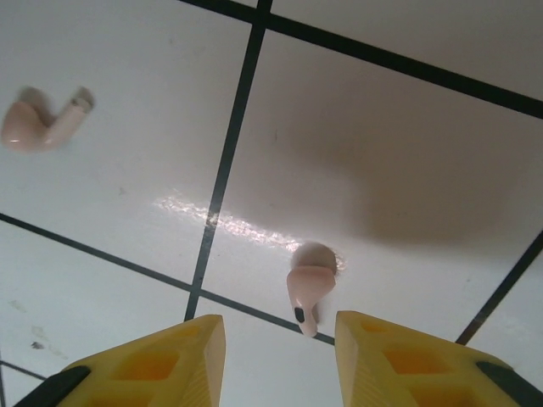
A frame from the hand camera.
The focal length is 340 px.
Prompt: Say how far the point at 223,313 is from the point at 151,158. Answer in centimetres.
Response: 6.8

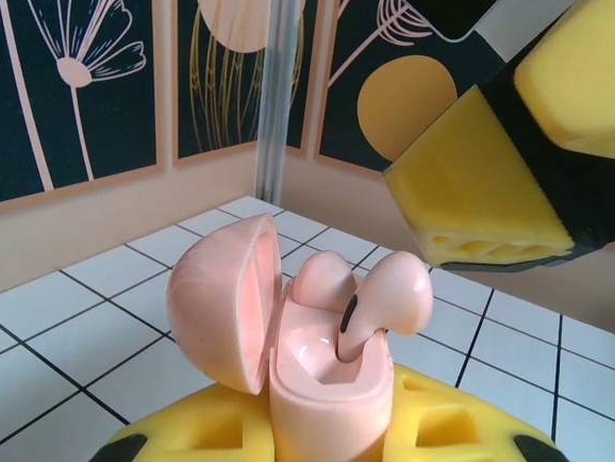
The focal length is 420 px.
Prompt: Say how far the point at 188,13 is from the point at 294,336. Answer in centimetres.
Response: 64.5

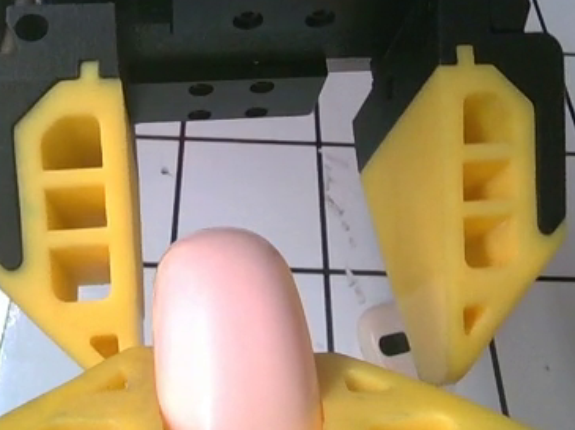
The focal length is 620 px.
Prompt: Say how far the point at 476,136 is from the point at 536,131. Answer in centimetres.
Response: 1.1

